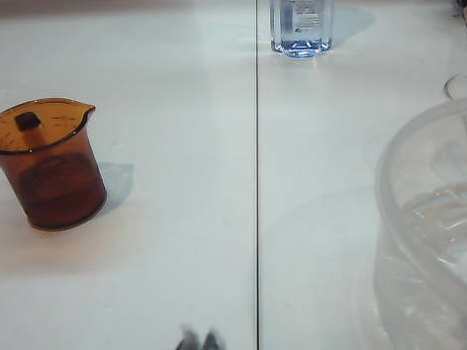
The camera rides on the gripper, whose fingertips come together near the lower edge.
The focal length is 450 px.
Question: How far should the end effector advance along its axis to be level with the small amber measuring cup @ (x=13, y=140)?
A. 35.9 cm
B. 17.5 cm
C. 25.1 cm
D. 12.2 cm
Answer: B.

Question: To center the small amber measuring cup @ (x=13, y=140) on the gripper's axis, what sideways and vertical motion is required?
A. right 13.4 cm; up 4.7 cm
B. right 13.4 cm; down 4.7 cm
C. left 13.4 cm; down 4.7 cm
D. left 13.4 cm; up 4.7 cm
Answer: C.

